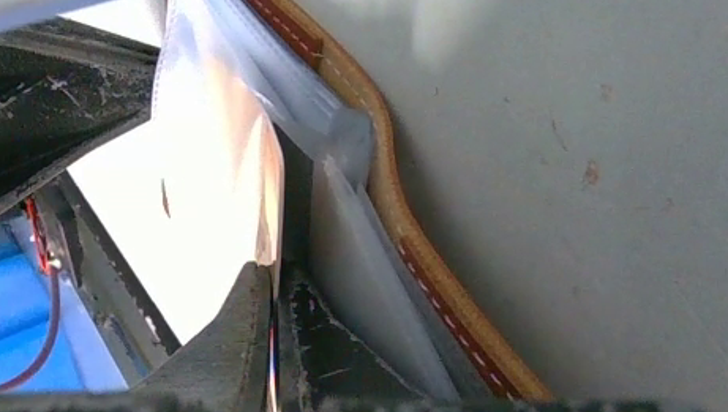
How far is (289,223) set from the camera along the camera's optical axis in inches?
5.43

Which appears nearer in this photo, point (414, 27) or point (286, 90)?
point (414, 27)

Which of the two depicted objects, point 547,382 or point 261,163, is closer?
point 547,382

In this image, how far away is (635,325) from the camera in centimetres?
8.9

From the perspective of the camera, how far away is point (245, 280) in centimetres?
12.7

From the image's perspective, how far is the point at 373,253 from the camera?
11.8 cm

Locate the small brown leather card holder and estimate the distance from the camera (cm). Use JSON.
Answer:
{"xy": [408, 228], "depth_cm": 11.2}

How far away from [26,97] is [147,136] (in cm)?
7.0

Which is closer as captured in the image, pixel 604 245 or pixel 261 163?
pixel 604 245

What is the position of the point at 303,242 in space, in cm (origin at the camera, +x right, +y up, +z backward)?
(-1.3, -0.7, -13.9)

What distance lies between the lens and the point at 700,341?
83 millimetres

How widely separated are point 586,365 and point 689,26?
0.049 metres

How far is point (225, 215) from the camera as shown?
184 mm

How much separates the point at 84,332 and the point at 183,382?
21.22 inches

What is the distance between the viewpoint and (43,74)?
0.153 m

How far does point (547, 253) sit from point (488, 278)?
0.045ft

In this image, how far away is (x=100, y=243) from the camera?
1.162ft

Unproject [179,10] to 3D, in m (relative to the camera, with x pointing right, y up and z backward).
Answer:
(-0.043, 0.045, -0.153)
